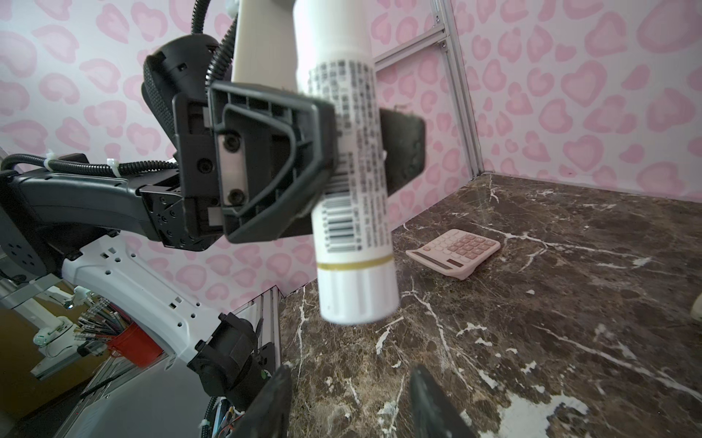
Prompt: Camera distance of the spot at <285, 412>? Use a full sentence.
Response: The camera is separated from the spot at <285, 412> by 3.3 inches.

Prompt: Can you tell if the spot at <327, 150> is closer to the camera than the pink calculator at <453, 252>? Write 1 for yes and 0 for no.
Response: 1

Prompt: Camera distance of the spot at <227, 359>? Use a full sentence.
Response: The spot at <227, 359> lies at roughly 14.0 inches from the camera.

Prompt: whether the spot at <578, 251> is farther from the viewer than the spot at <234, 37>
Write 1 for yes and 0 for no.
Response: 1

